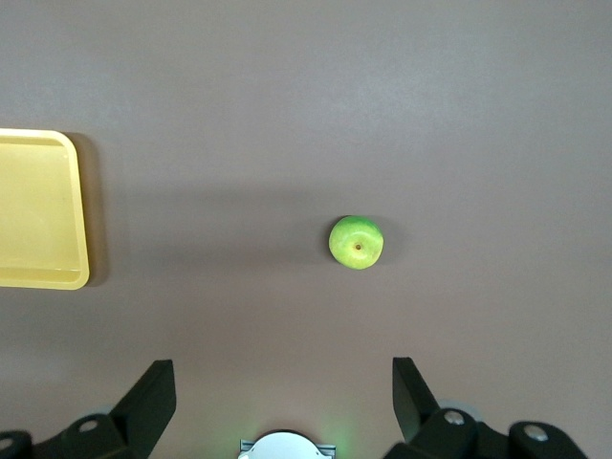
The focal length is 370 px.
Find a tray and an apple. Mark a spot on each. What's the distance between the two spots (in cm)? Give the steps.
Tray: at (38, 211), depth ≈ 62.3 cm
Apple: at (356, 242), depth ≈ 55.1 cm
Difference across the image ≈ 53.2 cm
Depth difference = 62.3 − 55.1 = 7.2 cm
Straight-line distance = √(difference across the image² + depth difference²) = √(53.2² + 7.2²) = 53.7 cm
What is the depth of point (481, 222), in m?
0.594
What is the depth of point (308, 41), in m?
0.540
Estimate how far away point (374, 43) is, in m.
0.536
